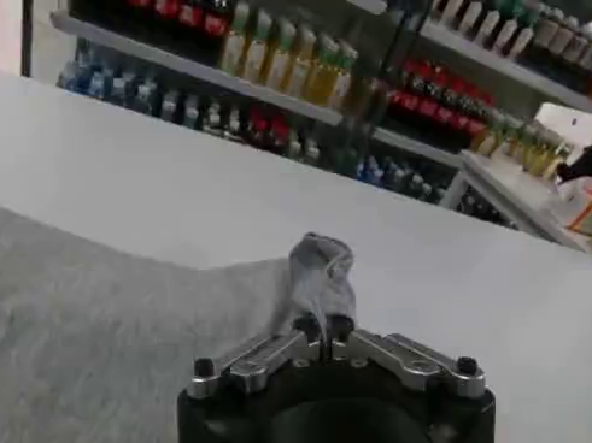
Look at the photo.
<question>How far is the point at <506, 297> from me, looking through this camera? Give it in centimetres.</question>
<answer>49.3 cm</answer>
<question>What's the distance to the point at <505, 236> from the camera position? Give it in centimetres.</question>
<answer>69.1 cm</answer>
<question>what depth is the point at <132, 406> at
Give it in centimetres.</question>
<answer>20.8 cm</answer>
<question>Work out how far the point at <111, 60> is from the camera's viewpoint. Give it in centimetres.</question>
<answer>136.0 cm</answer>
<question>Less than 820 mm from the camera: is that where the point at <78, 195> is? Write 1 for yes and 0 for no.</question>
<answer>1</answer>
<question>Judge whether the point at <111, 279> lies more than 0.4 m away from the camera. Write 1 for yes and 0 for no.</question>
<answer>0</answer>
